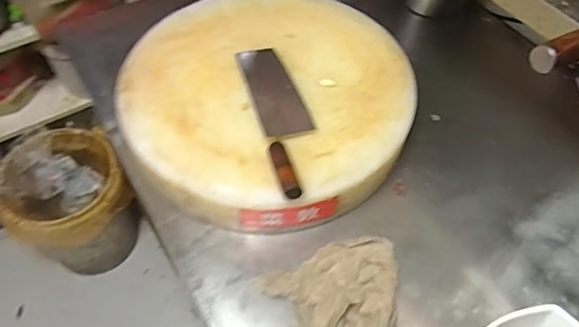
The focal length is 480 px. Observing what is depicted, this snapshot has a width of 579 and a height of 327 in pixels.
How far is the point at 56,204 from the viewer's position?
139.4 cm

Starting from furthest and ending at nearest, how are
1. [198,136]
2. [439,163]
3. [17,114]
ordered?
[17,114]
[439,163]
[198,136]

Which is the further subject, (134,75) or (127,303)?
(127,303)

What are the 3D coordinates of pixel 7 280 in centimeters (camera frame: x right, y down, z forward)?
(-88.6, 36.7, 151.6)

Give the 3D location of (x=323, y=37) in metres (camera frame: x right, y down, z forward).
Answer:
(0.059, -0.218, 0.837)

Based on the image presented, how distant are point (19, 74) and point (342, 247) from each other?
1.155m

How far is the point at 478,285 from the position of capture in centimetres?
66.7

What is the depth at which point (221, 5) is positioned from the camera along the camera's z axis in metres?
0.915

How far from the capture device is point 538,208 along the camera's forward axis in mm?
745

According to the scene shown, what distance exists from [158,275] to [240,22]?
36.96 inches

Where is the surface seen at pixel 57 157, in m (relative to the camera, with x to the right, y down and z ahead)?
(-0.668, -0.017, 1.390)

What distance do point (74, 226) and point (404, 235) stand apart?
92.2 cm

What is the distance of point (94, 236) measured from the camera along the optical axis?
1348 millimetres

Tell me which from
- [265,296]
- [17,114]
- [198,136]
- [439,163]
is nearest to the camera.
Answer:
[265,296]

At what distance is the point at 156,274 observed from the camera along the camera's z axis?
1517 millimetres

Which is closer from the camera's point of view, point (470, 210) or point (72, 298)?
point (470, 210)

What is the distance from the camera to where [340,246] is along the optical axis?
0.690m

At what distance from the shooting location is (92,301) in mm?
1496

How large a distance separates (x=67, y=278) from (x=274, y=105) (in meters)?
1.128

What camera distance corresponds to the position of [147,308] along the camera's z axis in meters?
1.472

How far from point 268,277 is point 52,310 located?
1.114m

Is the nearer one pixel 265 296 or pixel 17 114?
pixel 265 296

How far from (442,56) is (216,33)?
48.9cm
